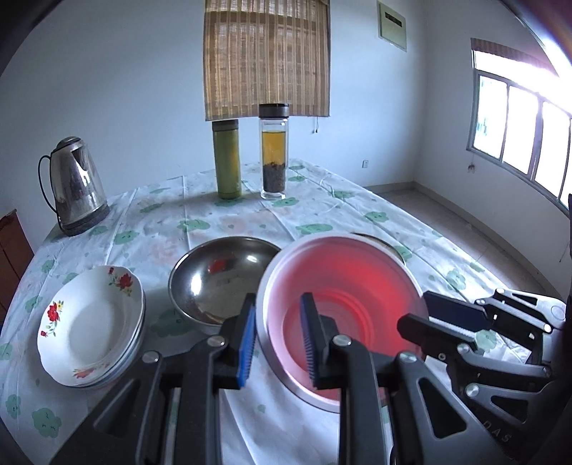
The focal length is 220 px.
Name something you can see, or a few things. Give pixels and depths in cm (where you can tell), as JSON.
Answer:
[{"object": "glass tea bottle", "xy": [274, 154]}, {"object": "steel kettle", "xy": [75, 186]}, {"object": "pink plastic bowl", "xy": [343, 286], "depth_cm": 16.4}, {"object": "green flask", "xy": [227, 161], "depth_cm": 45.7}, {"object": "steel bowl", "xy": [215, 279], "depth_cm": 24.7}]

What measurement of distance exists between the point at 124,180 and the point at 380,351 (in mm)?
1942

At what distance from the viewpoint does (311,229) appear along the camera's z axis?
392 millimetres

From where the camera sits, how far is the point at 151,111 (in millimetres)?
1224

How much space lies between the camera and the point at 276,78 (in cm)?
150.3

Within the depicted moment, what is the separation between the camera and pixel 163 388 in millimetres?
58

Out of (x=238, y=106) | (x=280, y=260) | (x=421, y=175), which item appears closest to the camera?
(x=280, y=260)

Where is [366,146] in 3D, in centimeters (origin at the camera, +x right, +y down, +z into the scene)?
(100.8, -114.2, 222.4)

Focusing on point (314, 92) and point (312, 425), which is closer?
point (312, 425)

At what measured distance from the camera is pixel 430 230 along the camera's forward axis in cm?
40.1

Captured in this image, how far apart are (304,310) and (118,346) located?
0.615 feet

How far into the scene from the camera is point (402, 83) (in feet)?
6.163

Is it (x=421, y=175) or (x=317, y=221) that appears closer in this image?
(x=317, y=221)

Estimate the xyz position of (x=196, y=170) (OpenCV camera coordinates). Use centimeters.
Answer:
(-69.0, -61.9, 165.5)

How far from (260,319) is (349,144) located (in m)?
2.446

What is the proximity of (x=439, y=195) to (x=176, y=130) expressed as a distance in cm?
332.2

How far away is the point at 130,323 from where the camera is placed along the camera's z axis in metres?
0.176

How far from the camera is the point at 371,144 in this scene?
2235 millimetres
